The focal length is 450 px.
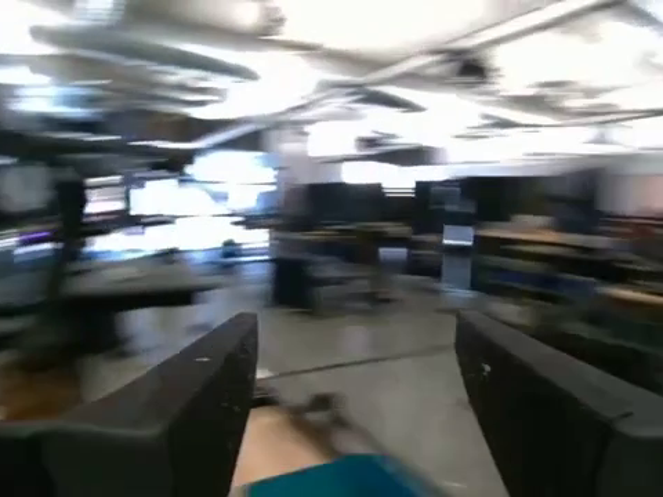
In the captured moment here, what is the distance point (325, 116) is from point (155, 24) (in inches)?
78.14

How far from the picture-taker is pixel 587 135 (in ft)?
14.268

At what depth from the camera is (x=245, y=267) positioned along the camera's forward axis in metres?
4.892

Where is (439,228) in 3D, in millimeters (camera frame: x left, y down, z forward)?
(-1185, -218, 4960)

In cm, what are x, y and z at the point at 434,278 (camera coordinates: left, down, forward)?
(-114.2, 33.3, 503.1)

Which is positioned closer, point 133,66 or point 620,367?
point 620,367

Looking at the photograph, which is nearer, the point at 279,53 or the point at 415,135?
the point at 279,53

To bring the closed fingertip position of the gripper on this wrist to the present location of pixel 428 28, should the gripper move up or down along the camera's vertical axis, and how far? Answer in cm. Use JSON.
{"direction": "up", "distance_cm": 181.5}

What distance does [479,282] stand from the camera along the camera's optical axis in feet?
15.118

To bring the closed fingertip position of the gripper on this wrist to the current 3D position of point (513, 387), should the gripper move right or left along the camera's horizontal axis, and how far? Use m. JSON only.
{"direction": "right", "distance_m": 0.026}

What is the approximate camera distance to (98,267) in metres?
1.467

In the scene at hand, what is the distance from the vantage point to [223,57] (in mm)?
3975

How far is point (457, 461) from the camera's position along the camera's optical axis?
228.0cm

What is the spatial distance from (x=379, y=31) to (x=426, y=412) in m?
2.988

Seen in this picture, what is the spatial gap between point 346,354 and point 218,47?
9.435ft

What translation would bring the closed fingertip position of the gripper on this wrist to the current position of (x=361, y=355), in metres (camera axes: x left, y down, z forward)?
(-0.241, 0.890, 3.697)

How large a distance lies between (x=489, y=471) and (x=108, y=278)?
1.982 m

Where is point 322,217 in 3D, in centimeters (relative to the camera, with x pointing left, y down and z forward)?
(10.6, -34.8, 505.4)

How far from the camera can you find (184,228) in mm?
4733

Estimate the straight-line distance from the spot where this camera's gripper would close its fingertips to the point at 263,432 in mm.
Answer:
707

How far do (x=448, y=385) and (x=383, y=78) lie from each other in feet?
9.290

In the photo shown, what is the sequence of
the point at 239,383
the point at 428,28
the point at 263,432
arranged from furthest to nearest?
the point at 428,28
the point at 263,432
the point at 239,383

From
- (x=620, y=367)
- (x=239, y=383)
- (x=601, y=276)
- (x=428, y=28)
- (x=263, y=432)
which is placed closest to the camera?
(x=239, y=383)

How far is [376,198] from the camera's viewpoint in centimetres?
509.5

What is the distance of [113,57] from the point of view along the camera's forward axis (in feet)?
12.263

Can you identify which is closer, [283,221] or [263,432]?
[263,432]

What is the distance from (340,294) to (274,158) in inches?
66.57
